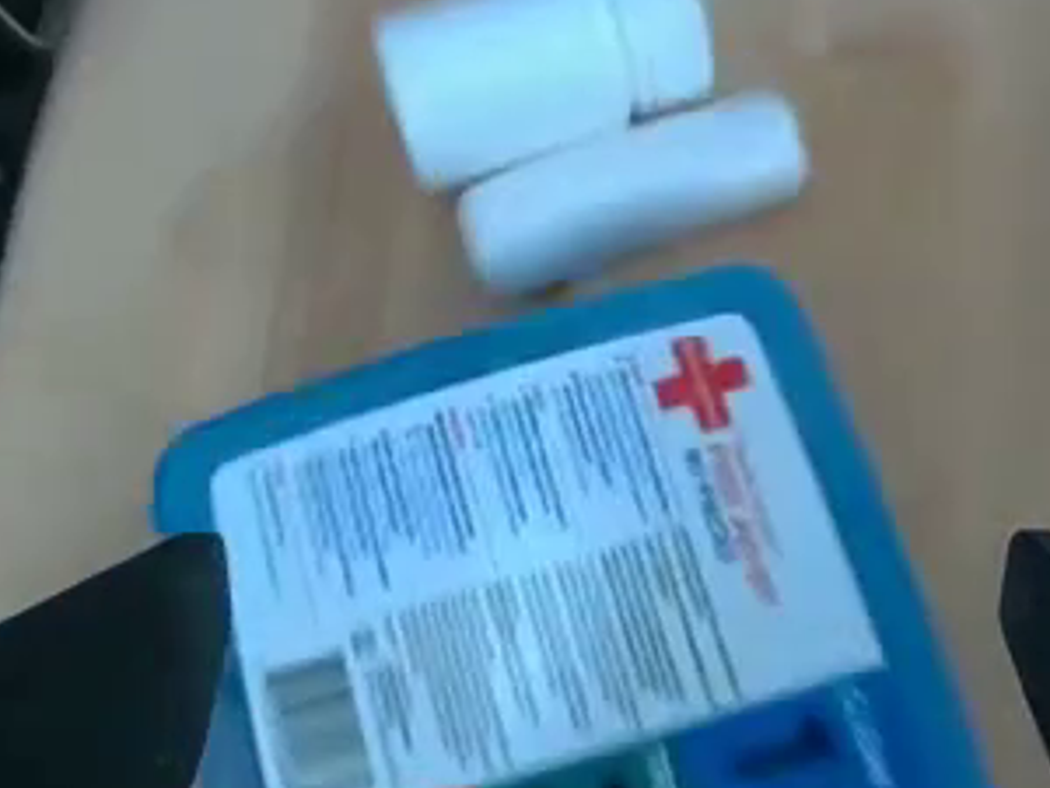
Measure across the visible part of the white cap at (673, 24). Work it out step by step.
Actual size ≈ 1.9 cm
Opposite edges: (623, 38), (704, 17)
Size in the image = √((704 - 623)² + (38 - 17)²) = 84 px
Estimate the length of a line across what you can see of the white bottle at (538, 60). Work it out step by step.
Actual size ≈ 7.0 cm
Opposite edges: (394, 109), (700, 7)
Size in the image = √((700 - 394)² + (109 - 7)²) = 323 px
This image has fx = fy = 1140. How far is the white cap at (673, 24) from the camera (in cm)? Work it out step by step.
Distance from the camera = focal length · actual size / size in the image = 1140 · 1.9 / 84 = 25.8 cm
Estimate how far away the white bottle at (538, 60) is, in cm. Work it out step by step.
Distance from the camera = focal length · actual size / size in the image = 1140 · 7.0 / 323 = 24.7 cm
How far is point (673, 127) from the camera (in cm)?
25.2
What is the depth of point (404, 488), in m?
0.213
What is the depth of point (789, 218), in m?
0.267
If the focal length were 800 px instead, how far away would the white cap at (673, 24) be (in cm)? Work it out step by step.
Distance from the camera = focal length · actual size / size in the image = 800 · 1.9 / 84 = 18.1 cm
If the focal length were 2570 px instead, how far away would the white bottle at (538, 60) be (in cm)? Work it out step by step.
Distance from the camera = focal length · actual size / size in the image = 2570 · 7.0 / 323 = 55.7 cm
